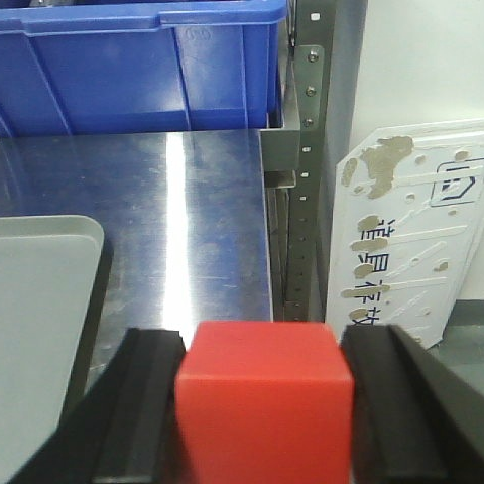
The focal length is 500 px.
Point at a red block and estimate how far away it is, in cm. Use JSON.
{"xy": [265, 388], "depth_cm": 9.0}
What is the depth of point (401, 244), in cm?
97.1
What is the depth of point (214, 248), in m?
0.425
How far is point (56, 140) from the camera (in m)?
0.543
